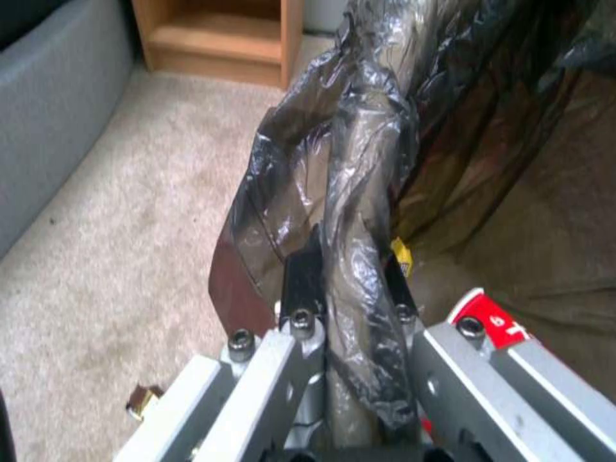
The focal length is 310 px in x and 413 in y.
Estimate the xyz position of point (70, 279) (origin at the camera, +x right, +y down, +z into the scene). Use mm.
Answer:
(-367, 55, 484)

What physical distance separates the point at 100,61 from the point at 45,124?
0.602 ft

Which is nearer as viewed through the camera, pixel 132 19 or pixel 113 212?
pixel 113 212

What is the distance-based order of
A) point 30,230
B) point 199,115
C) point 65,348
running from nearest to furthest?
point 65,348, point 30,230, point 199,115

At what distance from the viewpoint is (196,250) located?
53.5 centimetres

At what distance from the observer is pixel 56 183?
579 millimetres

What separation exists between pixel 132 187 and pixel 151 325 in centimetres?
25.5

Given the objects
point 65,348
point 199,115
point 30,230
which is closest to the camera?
point 65,348

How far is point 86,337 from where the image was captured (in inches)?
17.09

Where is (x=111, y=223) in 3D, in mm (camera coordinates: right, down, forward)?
(-347, -11, 554)

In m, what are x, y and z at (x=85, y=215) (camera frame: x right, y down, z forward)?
(-0.396, -0.021, 0.558)

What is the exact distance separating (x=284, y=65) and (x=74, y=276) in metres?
0.59

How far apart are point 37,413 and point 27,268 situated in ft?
0.66

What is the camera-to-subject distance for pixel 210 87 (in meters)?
0.83

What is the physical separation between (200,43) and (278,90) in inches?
8.63

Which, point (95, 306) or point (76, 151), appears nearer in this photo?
point (95, 306)

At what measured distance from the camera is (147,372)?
16.26 inches

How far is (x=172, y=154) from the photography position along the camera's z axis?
26.48 inches

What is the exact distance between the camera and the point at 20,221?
51.6 cm

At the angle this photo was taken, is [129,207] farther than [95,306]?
Yes

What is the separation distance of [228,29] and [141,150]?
0.38 meters

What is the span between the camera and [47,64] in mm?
538

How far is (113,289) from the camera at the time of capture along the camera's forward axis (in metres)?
0.48
